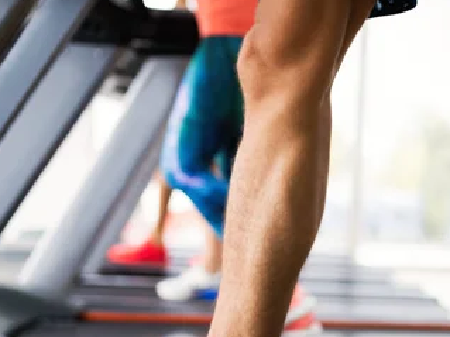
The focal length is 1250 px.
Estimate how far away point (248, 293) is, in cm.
184.0
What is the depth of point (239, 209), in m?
1.86
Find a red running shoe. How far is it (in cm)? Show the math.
Location: (138, 255)
Edge pixels: (106, 254), (168, 258)
Span in the image = √((168 - 106)² + (258 - 254)²) = 62 px
True span ≈ 22.5 cm
Depth = focal length × true span / span in the image = 1250 × 22.5 / 62 = 453.6 cm
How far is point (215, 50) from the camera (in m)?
3.15
